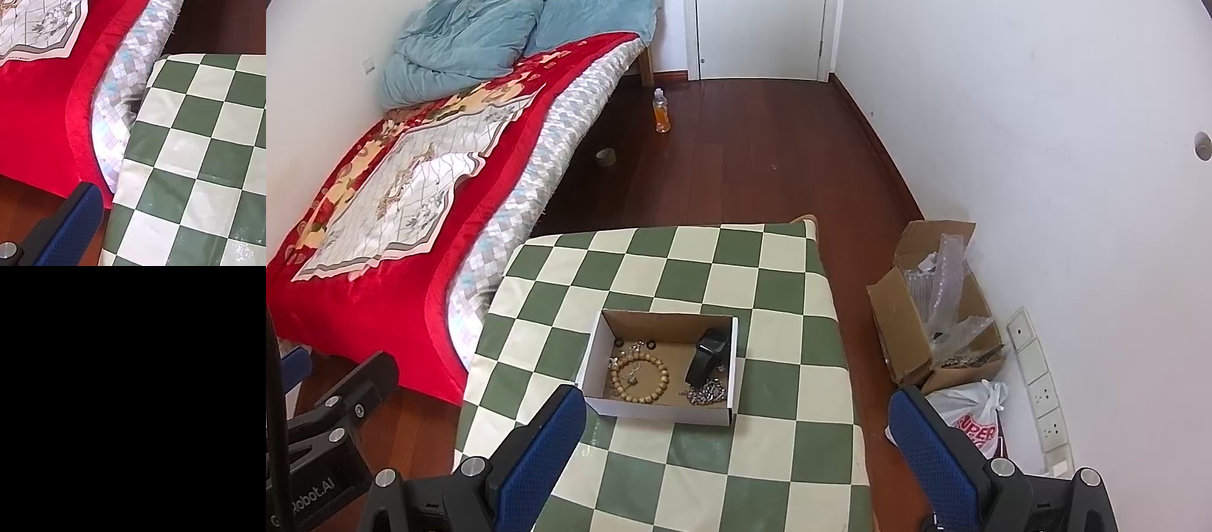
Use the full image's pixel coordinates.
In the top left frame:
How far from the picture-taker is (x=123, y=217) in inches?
18.93

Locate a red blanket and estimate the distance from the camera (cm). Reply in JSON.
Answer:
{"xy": [26, 99], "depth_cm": 61.5}

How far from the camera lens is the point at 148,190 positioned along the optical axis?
492 millimetres

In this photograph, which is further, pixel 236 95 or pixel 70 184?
pixel 70 184

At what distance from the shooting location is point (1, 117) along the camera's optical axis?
2.142ft

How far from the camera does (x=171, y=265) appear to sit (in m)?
0.42

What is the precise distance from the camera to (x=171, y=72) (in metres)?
0.61

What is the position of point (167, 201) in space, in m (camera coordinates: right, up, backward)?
(0.050, -0.106, -0.473)

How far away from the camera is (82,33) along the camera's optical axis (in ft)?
2.20

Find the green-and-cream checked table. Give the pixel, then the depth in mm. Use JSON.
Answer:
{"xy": [228, 236], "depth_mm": 415}

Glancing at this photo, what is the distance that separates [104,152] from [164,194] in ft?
0.53

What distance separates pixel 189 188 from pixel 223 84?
214mm

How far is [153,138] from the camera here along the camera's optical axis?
0.54 m

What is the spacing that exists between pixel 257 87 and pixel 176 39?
835 millimetres

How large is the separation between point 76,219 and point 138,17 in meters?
0.69

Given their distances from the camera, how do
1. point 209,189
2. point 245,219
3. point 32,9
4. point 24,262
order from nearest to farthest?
point 24,262, point 245,219, point 209,189, point 32,9

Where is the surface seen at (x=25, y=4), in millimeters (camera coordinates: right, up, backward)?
(-362, 377, -890)

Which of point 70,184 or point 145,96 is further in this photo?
point 70,184

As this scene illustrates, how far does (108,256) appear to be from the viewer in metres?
0.45
